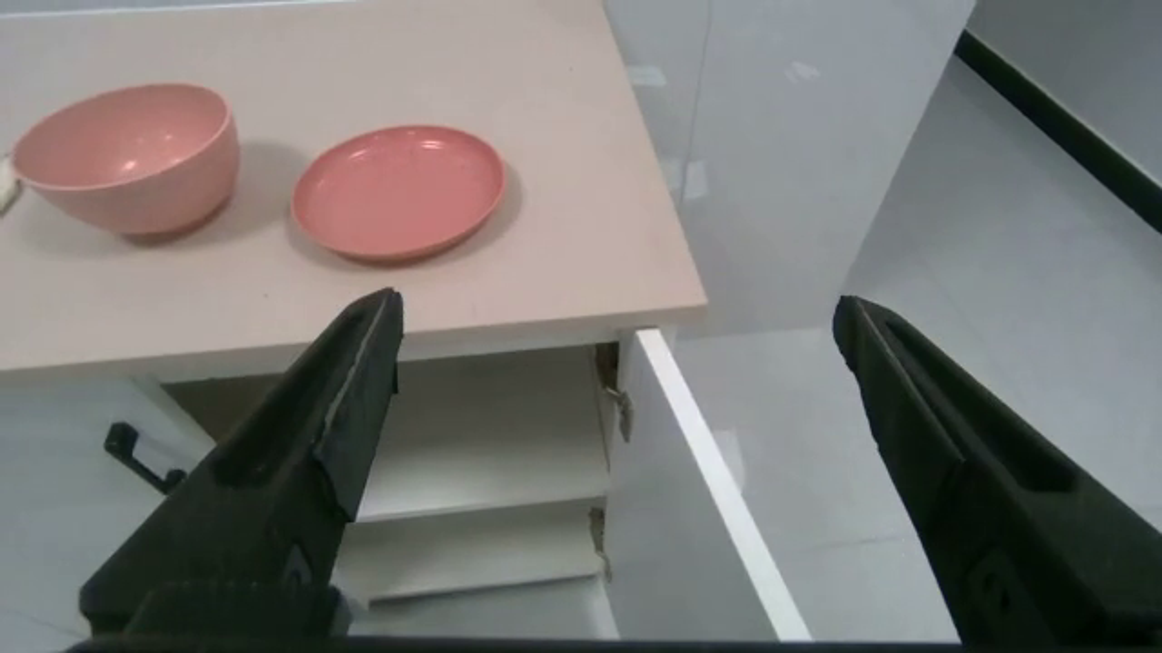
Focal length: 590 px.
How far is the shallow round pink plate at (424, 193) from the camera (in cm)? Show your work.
Physical size ≈ 16.6 cm
Endpoints: (295, 193), (502, 193)
Apparent size = 502 - 295 = 207 px
Depth = focal length · physical size / apparent size = 590 · 16.6 / 207 = 47.3 cm
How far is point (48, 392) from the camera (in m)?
0.436
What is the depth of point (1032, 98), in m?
1.871
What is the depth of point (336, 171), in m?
0.509
